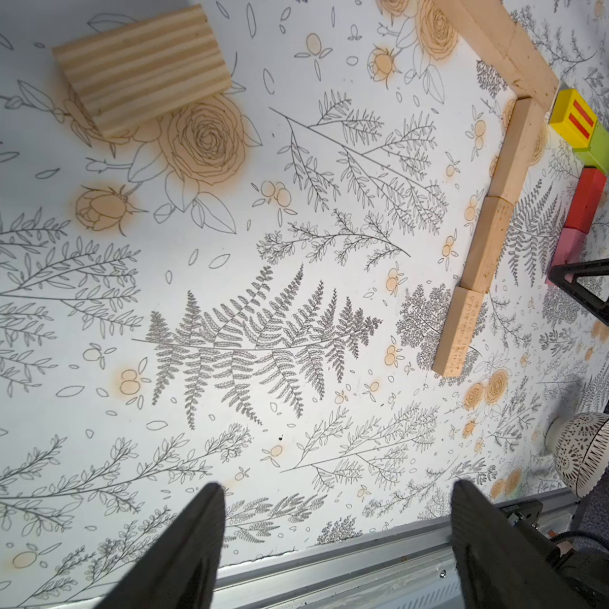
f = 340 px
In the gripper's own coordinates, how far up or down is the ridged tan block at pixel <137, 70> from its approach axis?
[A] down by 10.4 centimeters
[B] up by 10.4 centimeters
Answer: [B] up by 10.4 centimeters
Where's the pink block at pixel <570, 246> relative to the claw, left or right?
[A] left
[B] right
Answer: [B] right
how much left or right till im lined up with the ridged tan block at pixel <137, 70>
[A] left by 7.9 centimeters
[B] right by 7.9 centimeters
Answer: [A] left by 7.9 centimeters
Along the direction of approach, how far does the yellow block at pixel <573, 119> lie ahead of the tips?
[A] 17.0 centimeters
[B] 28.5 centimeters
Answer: [B] 28.5 centimeters
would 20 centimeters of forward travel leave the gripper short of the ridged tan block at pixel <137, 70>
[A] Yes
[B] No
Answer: [B] No
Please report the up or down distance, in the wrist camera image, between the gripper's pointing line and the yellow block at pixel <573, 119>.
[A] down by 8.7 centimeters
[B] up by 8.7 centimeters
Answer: [B] up by 8.7 centimeters
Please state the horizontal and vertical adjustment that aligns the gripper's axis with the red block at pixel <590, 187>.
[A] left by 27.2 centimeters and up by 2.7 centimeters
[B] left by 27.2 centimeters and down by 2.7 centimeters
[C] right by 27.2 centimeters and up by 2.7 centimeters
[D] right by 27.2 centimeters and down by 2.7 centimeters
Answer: [C] right by 27.2 centimeters and up by 2.7 centimeters
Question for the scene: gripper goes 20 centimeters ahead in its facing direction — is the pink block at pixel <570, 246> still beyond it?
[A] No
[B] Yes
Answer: [B] Yes
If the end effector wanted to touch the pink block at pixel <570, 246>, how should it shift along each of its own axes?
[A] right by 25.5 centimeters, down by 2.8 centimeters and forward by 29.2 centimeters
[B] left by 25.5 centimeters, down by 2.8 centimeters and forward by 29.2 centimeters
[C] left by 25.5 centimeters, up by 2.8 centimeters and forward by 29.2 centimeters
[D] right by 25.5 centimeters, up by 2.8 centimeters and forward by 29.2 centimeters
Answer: [A] right by 25.5 centimeters, down by 2.8 centimeters and forward by 29.2 centimeters
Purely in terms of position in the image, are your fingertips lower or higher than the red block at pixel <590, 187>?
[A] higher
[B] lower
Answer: [B] lower
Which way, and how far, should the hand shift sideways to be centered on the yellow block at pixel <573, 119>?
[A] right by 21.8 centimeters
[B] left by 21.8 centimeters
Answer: [A] right by 21.8 centimeters
